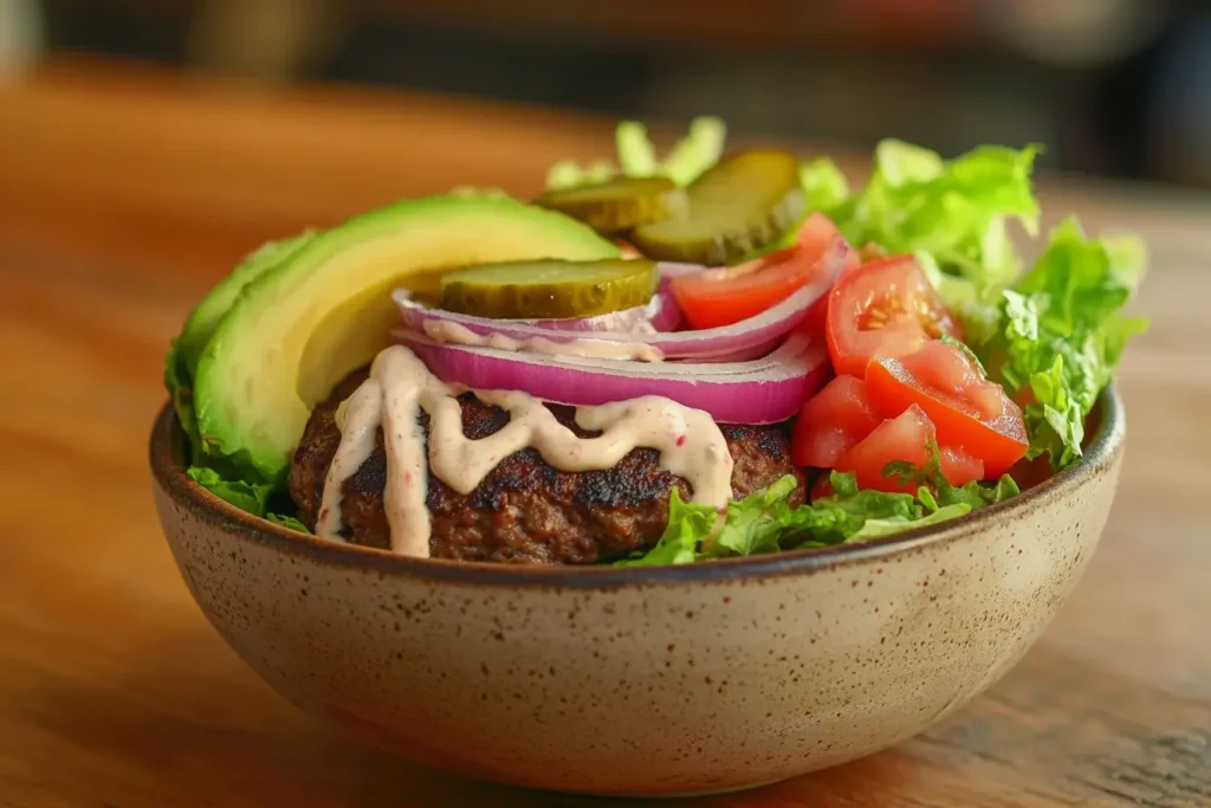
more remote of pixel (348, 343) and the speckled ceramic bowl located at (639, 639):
Pixel (348, 343).
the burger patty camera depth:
0.394 m.
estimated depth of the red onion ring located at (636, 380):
0.403 m.
